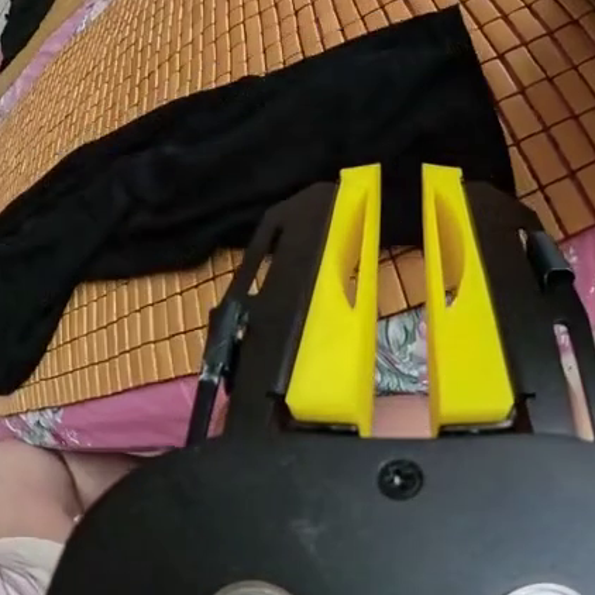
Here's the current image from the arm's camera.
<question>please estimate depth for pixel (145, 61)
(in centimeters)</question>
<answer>Pixel (145, 61) sits about 54.3 centimeters away.</answer>
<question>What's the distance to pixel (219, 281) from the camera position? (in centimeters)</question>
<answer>Maybe 37.7 centimeters.</answer>
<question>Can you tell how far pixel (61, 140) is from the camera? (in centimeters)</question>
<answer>Close to 66.5 centimeters.</answer>
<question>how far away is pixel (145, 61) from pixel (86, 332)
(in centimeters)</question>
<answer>Just about 40.4 centimeters.</answer>
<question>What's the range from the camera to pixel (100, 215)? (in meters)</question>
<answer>Maybe 0.493 meters.</answer>
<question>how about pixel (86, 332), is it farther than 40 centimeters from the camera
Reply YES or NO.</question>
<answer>YES</answer>
